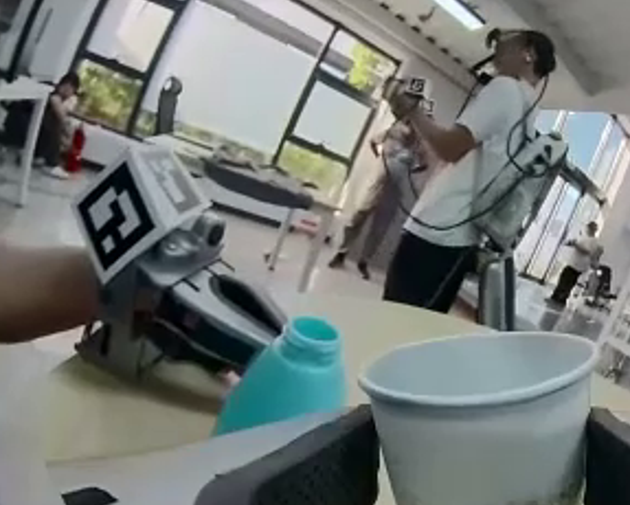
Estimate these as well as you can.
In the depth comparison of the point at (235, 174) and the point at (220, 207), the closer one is the point at (235, 174).
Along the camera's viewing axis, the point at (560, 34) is 201 cm out.
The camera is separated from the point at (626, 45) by 156 cm.
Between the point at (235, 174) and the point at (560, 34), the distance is 283 cm.
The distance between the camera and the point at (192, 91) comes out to 394 cm.
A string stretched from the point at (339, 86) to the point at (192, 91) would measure 173 cm.
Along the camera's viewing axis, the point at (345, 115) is 424 cm out.
